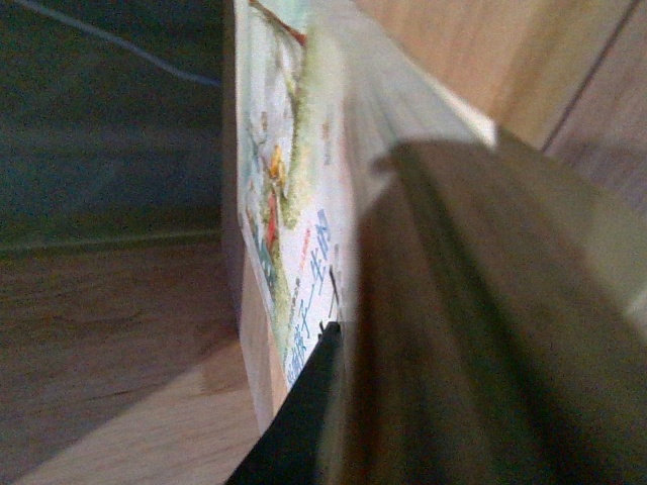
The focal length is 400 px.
Which is the closer of the two, the spot at x=209, y=401 or the spot at x=133, y=304? Tell me briefly.
Answer: The spot at x=209, y=401, I think.
How far does the camera sit from the spot at x=40, y=430? Answer in a sentence.
Answer: The spot at x=40, y=430 sits about 0.291 meters away.
Is the spot at x=485, y=423 or the spot at x=178, y=364 the nearer one? Tell me briefly.
Answer: Going with the spot at x=485, y=423.
The spot at x=35, y=443 is it farther from camera than the spot at x=456, y=359? Write 1 for yes and 0 for no.
Answer: 1
I'm wondering how far the spot at x=40, y=430 is from the spot at x=35, y=443. Tell me briefly.
Answer: 0.009 meters
how far between the spot at x=133, y=304 and the spot at x=456, y=359
Tell me briefly.
Answer: About 0.377 meters, straight-line.
Taking depth into account, what's the distance between the spot at x=209, y=401 and the spot at x=485, y=423? Answer in a sentence.
Answer: It's about 0.294 meters.
